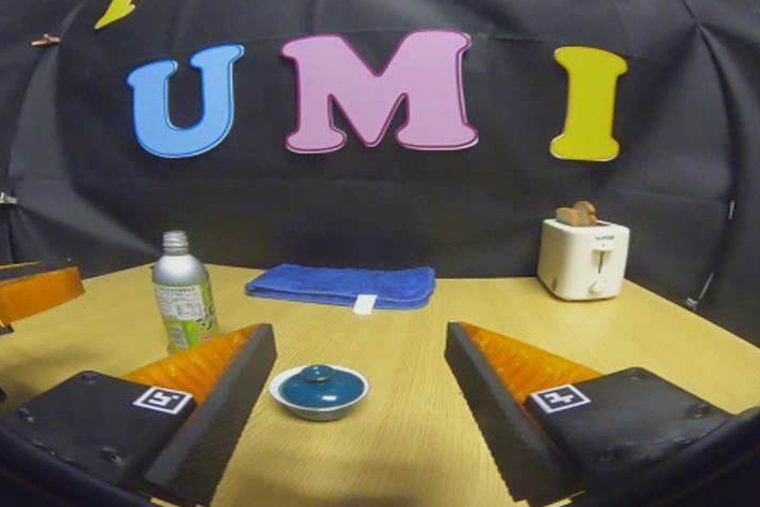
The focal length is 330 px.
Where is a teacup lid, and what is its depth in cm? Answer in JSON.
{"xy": [322, 387], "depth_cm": 23.9}
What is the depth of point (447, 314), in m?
0.492
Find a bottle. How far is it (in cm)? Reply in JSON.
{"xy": [179, 272], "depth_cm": 28.7}
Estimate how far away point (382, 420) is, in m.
0.243
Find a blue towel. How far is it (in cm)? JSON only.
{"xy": [294, 283], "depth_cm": 60.5}
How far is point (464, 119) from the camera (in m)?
0.533
